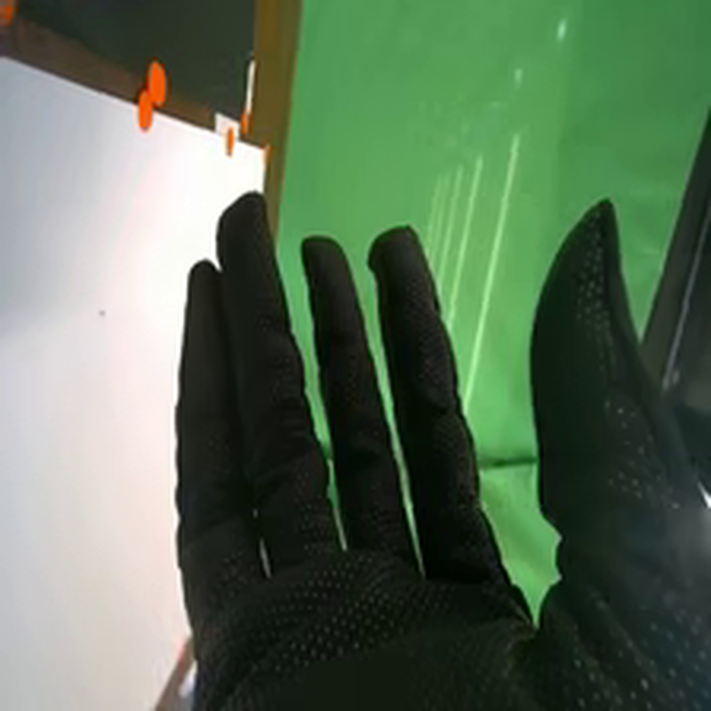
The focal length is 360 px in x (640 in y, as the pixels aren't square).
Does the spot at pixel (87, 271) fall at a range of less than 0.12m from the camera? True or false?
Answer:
False.
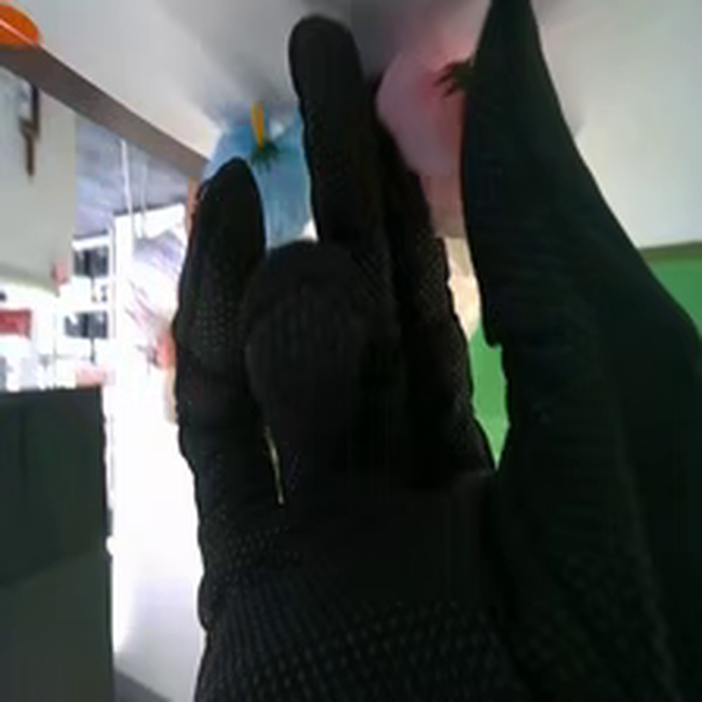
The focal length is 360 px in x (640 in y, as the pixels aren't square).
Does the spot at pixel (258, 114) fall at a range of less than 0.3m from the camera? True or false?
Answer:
True.
